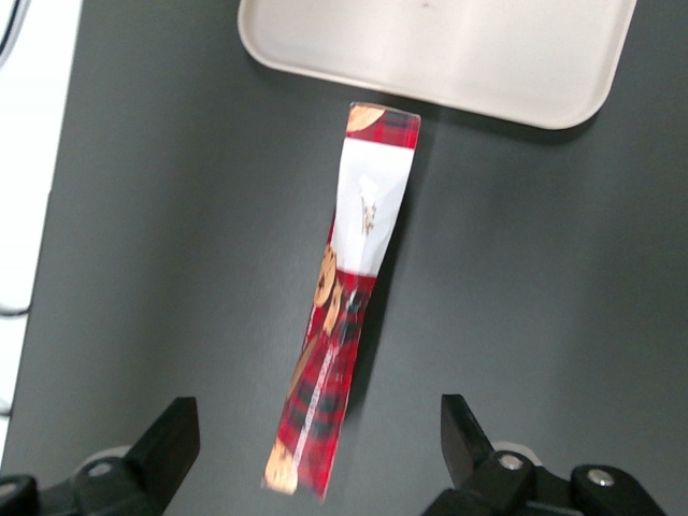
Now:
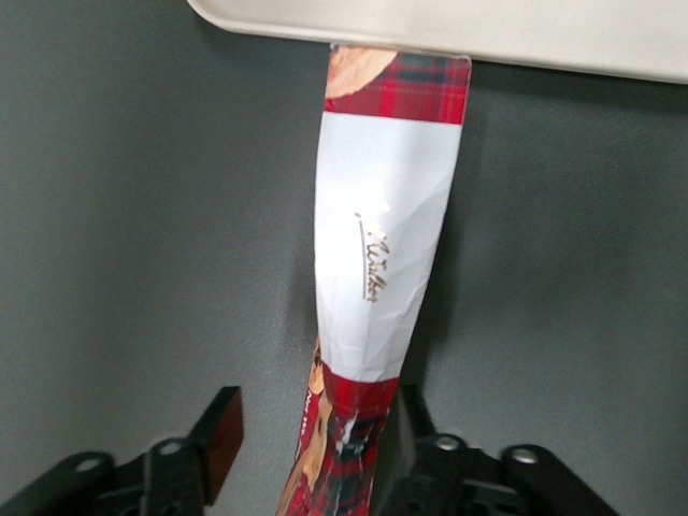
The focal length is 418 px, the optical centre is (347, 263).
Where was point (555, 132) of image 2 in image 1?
[473, 151]
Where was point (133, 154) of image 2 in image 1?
[198, 143]
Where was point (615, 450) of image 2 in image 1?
[497, 344]
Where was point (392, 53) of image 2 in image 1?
[382, 110]
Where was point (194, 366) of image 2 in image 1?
[234, 290]
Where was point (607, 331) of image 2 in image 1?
[497, 273]
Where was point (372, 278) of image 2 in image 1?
[366, 224]
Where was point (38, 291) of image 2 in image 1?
[120, 236]
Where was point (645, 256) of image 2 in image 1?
[520, 228]
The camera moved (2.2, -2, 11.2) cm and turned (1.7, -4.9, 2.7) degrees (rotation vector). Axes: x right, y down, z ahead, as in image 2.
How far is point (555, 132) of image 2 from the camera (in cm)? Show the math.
Same point in image 1: (473, 151)
Lens distortion: small
With the camera's turn undone = (473, 151) rotated by (-1.7, 4.9, -2.7) degrees = (507, 154)
Parallax in x = 507 - 555 = -48 px
Pixels from centre = 507 - 347 = 160 px
Depth = (focal length * move right - pixels from centre * move ahead) / parallax = (418 * 2.2 - 160 * 11.2) / (-48) = (919.6 - 1792) / (-48) = -872.4 / (-48) = 18.2 cm
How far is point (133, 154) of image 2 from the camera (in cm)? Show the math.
Same point in image 1: (198, 143)
Lens distortion: small
With the camera's turn undone = (198, 143) rotated by (-1.7, 4.9, -2.7) degrees = (233, 165)
Parallax in x = 233 - 133 = 100 px
Pixels from centre = 233 - 347 = -114 px
Depth = (focal length * move right - pixels from centre * move ahead) / parallax = (418 * 2.2 - (-114) * 11.2) / 100 = (919.6 - (-1276.8)) / 100 = 2196.4 / 100 = 22.0 cm
